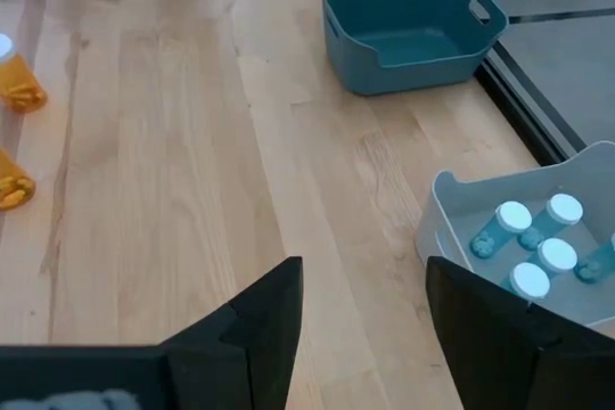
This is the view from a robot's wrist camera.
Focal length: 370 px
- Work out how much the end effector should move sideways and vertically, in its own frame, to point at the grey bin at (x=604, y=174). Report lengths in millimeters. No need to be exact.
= 245 right and 35 down
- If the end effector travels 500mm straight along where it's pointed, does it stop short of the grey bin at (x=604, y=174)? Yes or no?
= No
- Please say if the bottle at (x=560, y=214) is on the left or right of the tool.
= right
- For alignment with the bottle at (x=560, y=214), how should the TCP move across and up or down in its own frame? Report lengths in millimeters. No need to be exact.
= 180 right and 56 down
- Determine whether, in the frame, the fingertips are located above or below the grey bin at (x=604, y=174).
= Below
